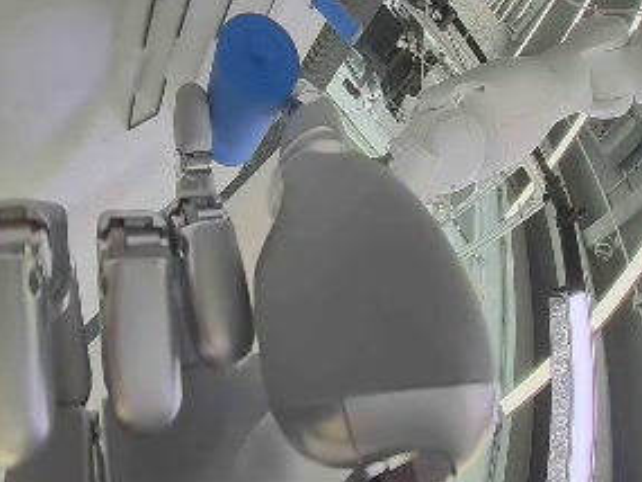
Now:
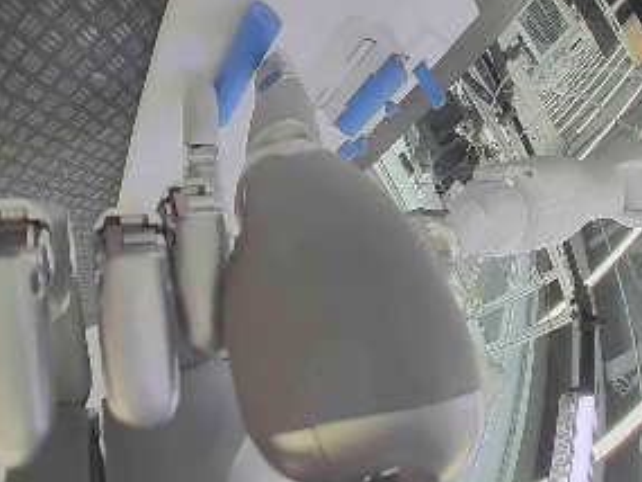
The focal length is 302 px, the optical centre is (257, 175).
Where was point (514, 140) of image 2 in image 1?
[459, 42]
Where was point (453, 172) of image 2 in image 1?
[402, 86]
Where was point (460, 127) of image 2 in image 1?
[401, 40]
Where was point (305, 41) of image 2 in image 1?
[51, 51]
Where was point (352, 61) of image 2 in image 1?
[156, 40]
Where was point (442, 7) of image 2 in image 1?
out of view
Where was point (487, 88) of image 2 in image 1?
out of view
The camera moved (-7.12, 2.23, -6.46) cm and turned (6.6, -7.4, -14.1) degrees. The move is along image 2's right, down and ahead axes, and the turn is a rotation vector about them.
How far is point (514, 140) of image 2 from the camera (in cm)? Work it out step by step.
Match in image 1: (459, 42)
Lens distortion: too large to triangulate
Estimated depth ~ 68.4 cm
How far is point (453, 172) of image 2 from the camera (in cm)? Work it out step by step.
Match in image 1: (402, 86)
Lens distortion: too large to triangulate
Estimated depth ~ 159.4 cm
